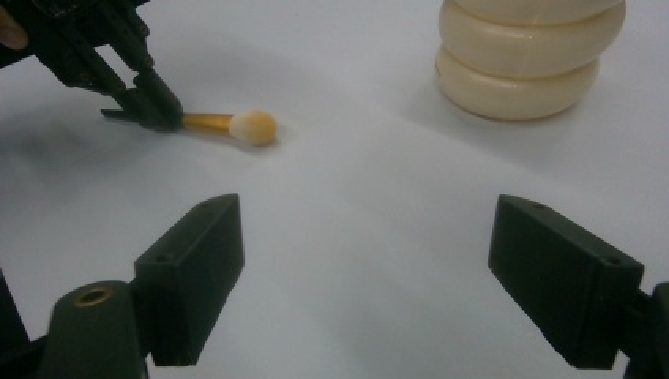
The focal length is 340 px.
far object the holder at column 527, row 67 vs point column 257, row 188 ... point column 257, row 188
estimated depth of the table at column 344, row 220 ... 20.4 cm
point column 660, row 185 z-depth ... 18.6 cm
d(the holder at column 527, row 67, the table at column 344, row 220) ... 13.7 cm
